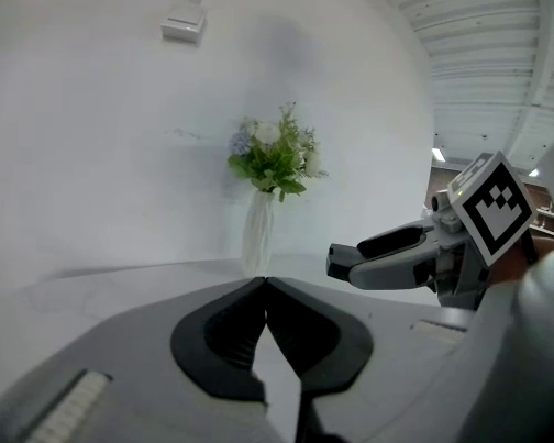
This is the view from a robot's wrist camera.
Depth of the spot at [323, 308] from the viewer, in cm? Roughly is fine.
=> Around 7 centimetres.
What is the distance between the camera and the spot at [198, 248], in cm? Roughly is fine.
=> Around 40 centimetres.
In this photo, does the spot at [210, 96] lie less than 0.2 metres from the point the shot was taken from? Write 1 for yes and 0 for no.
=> 0
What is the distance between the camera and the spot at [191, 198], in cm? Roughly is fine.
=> Around 35 centimetres.
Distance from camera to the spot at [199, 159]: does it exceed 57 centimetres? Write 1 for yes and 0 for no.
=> 0
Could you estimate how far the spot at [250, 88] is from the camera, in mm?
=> Around 322 millimetres.
